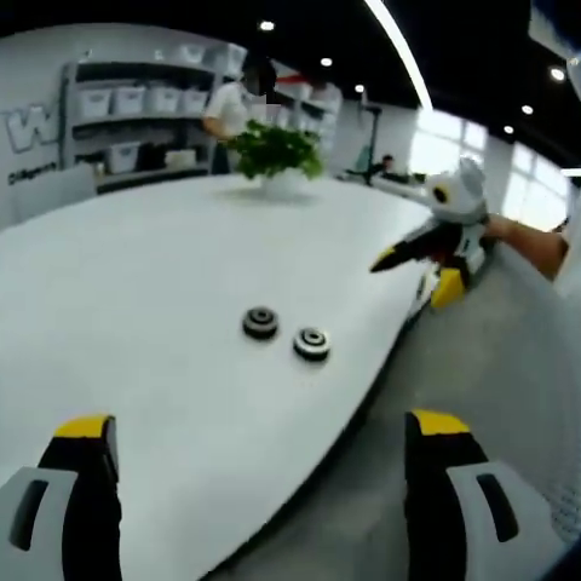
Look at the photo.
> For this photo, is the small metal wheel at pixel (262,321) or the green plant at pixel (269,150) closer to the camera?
the small metal wheel
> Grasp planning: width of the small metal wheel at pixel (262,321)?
4.0 centimetres
